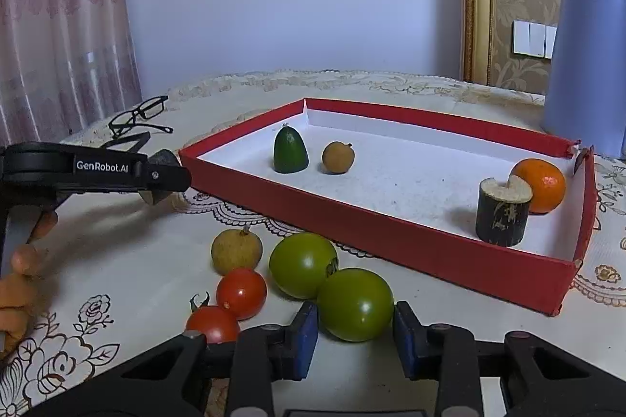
Turn the image a quarter turn anticlockwise: which of the green tomato at [355, 302] or the small brown fruit at [339, 154] is then nearer the right-hand edge?
(A) the small brown fruit (B) the green tomato
Answer: B
With only the camera's flash as light, would the yellow fruit at [234, 248] receive more flash light than the blue kettle?
(A) yes (B) no
Answer: A
If a flash went off at the camera, which object would its light reach first, the yellow fruit at [234, 248] or the green pointed fruit at [291, 156]?
(A) the yellow fruit (B) the green pointed fruit
Answer: A
Suppose the yellow fruit at [234, 248] gets towed away from the green tomato at [355, 302]. Which side of the yellow fruit at [234, 248] is at the front, left or right?
(A) left (B) right
Answer: A
Working rightmost-first in the camera view, which should be grasped before the other, the blue kettle or the green tomato at [355, 302]?
(A) the green tomato (B) the blue kettle
Answer: B
Along the image's horizontal, which way should someone push the blue kettle to move it toward the green pointed fruit at [291, 156], right or left?
(A) left (B) right
Answer: A
